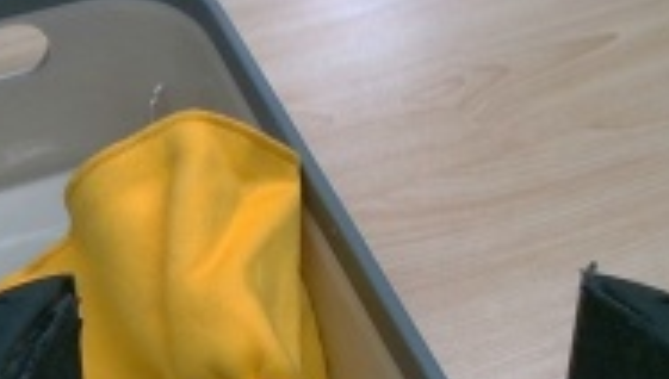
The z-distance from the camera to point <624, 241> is 0.344 m.
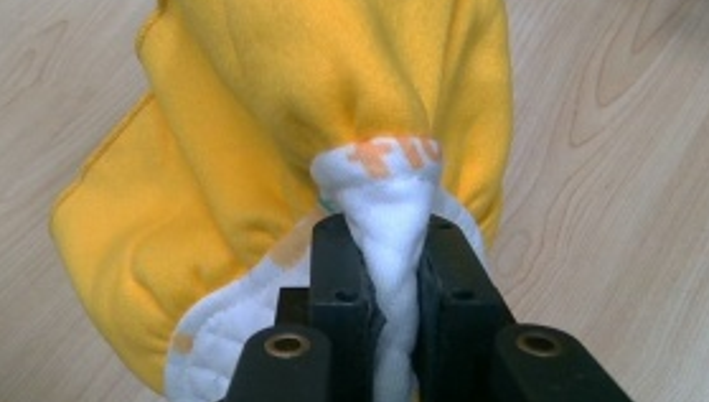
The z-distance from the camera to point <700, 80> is 0.294 m.
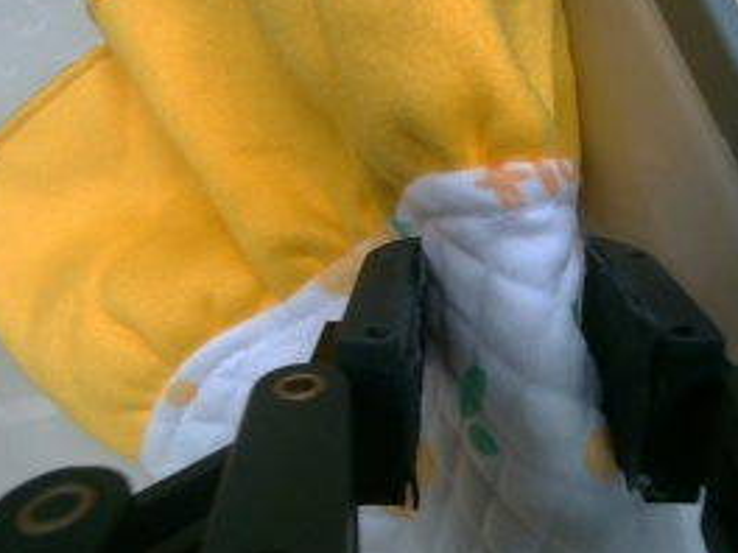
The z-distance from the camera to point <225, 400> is 0.126 m.
